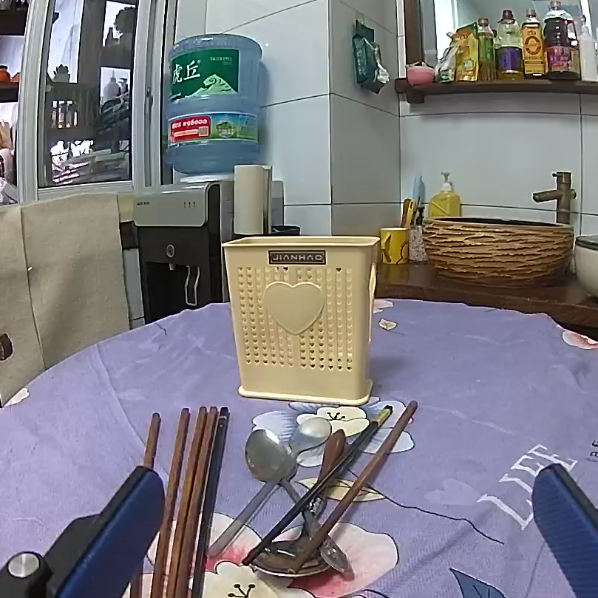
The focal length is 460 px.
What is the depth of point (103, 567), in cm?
7.0
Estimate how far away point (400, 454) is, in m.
0.352
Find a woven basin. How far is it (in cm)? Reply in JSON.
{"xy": [497, 247], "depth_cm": 93.6}
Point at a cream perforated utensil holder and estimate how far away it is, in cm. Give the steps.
Position in the image: (301, 316)
Opposite edges: (232, 320), (370, 320)
Size in pixels = 370 − 232 = 138 px
True size ≈ 13.6 cm
Distance from the camera = focal length × true size ÷ size in pixels = 460 × 13.6 ÷ 138 = 45.3 cm
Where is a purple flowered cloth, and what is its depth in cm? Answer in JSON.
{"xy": [494, 420], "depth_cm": 39.2}
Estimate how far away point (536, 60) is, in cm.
103.9
